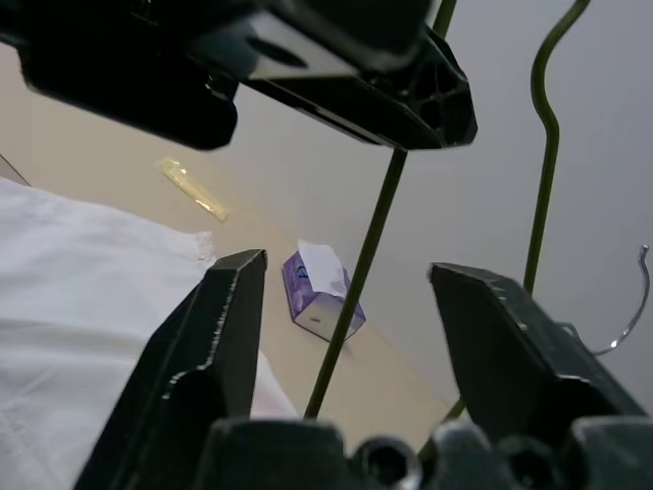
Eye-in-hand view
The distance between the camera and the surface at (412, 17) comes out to 6.3 centimeters.
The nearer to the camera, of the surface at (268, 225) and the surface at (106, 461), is the surface at (106, 461).
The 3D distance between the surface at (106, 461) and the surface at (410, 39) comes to 7.7 centimeters.
